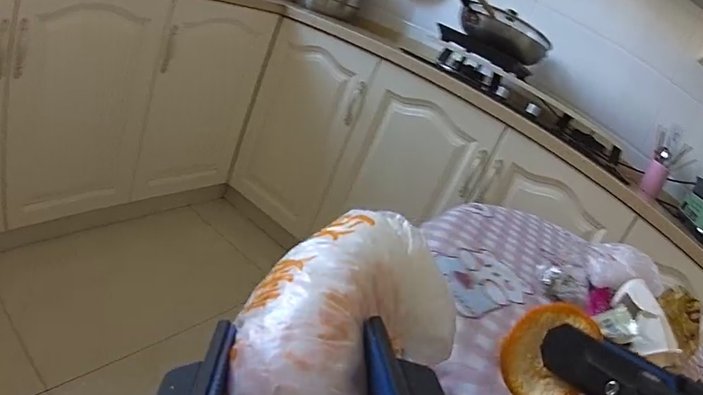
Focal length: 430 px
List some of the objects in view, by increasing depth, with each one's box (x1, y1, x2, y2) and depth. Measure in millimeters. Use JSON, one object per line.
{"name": "pink utensil holder", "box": [639, 161, 669, 200], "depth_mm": 1047}
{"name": "gas stove", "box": [398, 25, 627, 182], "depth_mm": 1243}

